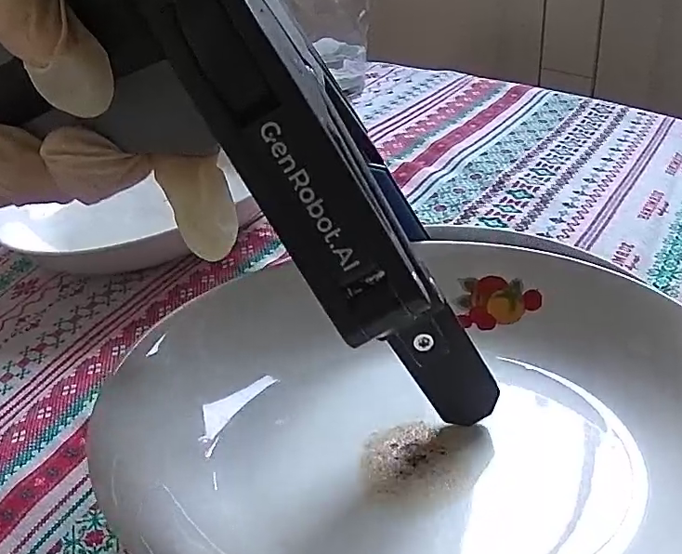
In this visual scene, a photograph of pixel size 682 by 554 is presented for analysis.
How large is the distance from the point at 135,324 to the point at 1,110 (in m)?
0.14

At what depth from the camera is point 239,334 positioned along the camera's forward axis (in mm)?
195

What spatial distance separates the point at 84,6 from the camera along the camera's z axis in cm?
16.4

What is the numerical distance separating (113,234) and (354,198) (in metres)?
0.27

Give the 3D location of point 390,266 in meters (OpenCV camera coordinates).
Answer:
(0.011, -0.002, 0.149)

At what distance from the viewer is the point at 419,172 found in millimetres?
406

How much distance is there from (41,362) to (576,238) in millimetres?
261

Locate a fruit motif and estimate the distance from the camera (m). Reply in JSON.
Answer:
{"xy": [500, 302], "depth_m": 0.215}

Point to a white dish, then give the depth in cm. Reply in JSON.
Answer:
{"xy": [90, 231], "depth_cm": 38.6}

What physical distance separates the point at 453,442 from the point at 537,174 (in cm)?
26.6

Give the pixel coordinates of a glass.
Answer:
(327,22)

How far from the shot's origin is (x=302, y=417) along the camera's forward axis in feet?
0.59

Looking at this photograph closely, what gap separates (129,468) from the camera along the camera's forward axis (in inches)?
5.52

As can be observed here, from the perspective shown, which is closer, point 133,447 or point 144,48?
point 133,447

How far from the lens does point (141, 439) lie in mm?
152

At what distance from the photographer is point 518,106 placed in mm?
500

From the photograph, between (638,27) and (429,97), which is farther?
(638,27)

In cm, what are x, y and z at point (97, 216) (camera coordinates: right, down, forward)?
(-14.7, -4.1, 40.2)

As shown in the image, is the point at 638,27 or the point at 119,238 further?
the point at 638,27

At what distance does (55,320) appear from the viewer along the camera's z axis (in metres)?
0.32
